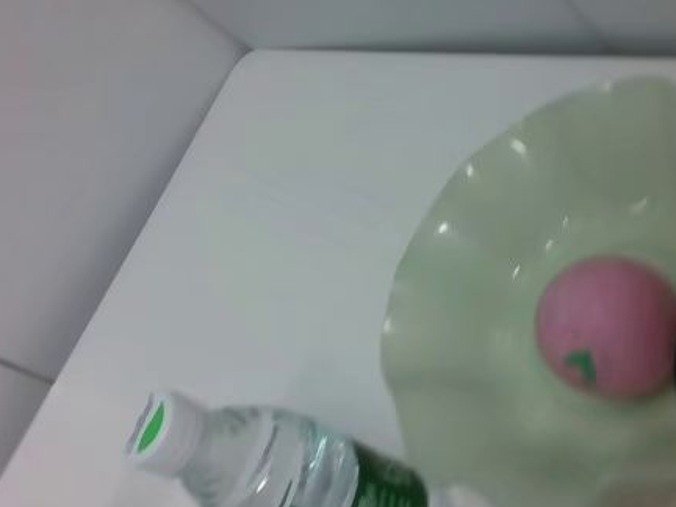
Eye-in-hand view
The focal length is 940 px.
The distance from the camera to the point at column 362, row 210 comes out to 656 mm.
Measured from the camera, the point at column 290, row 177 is 738 mm away.
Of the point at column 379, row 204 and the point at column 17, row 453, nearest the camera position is the point at column 379, row 204.
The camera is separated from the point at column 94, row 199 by 862 mm.
